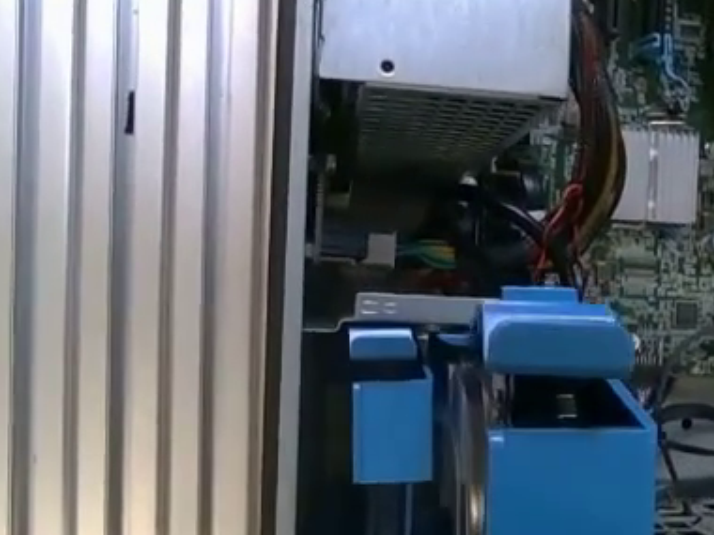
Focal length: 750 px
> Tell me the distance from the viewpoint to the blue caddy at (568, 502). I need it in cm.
approximately 9.3 cm
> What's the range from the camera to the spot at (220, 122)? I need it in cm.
approximately 34.9 cm
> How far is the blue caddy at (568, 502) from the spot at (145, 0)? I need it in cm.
approximately 31.9 cm
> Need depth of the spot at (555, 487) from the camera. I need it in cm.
approximately 9.3 cm
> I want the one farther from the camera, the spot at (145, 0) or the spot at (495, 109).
the spot at (145, 0)
